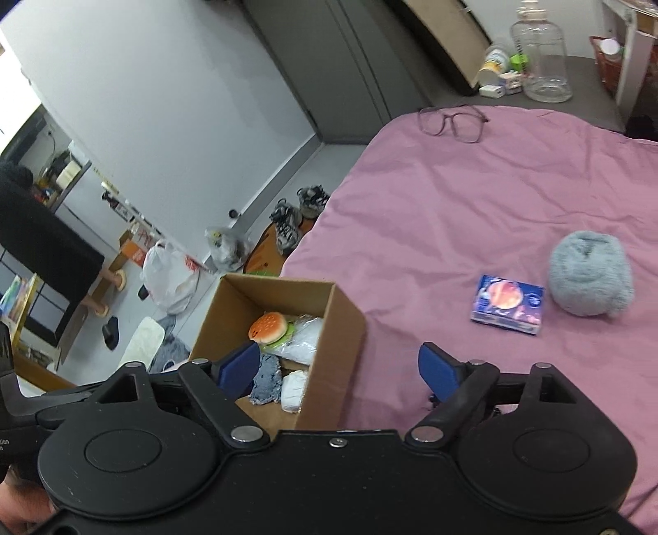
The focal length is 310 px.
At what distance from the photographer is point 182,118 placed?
1.043 m

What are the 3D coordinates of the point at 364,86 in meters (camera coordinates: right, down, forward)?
(0.115, -0.788, 1.140)

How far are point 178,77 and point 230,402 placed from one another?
1.361 metres

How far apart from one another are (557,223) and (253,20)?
1.497m

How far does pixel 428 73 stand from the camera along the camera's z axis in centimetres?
57.0

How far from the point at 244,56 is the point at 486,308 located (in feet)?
4.772

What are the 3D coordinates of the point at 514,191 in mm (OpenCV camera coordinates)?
(232, -104, 346)

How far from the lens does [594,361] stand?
0.658ft

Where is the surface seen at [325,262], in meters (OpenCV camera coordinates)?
(-0.016, -0.012, 0.426)

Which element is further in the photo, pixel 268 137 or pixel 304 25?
pixel 268 137

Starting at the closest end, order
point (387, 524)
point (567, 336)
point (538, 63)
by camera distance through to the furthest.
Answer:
point (387, 524), point (567, 336), point (538, 63)

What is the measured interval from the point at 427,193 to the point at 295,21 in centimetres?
114.2

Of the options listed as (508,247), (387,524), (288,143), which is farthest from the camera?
(288,143)

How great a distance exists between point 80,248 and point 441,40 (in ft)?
6.419

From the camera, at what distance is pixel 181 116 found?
103.6cm

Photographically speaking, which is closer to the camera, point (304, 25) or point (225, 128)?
point (304, 25)

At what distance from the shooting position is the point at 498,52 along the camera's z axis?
56.0 cm

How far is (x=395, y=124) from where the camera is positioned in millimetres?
546

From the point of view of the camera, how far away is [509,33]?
23.67 inches

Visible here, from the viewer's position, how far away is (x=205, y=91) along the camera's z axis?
1.066 m

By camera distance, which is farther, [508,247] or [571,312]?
[508,247]

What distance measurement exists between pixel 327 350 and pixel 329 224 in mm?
243

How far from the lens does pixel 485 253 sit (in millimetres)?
327
